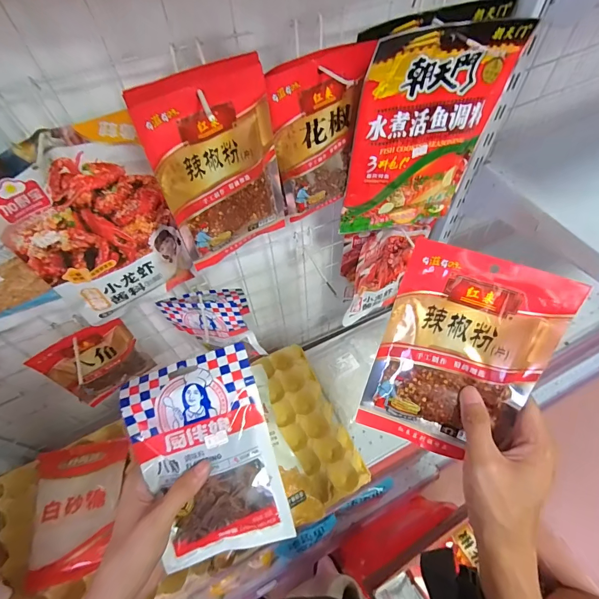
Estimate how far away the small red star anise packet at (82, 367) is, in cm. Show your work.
Edge pixels: (43, 375), (123, 322)
Real span ≈ 15.4 cm
Span in the image = √((123 - 43)² + (375 - 322)²) = 96 px
Focal length ≈ 360 px
Distance = focal length × real span / span in the image = 360 × 15.4 / 96 = 57.8 cm
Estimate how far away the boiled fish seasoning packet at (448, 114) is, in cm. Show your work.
Edge pixels: (536, 19), (342, 234)
Real span ≈ 36.9 cm
Span in the image = √((536 - 342)² + (234 - 19)²) = 290 px
Distance = focal length × real span / span in the image = 360 × 36.9 / 290 = 45.8 cm
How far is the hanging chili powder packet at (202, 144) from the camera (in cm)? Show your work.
Edge pixels: (188, 69), (245, 241)
Real span ≈ 18.9 cm
Span in the image = √((245 - 188)² + (241 - 69)²) = 181 px
Distance = focal length × real span / span in the image = 360 × 18.9 / 181 = 37.6 cm
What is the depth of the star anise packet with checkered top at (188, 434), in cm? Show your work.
Edge pixels: (178, 361), (232, 550)
Real span ≈ 19.1 cm
Span in the image = √((232 - 178)² + (550 - 361)²) = 197 px
Distance = focal length × real span / span in the image = 360 × 19.1 / 197 = 34.9 cm
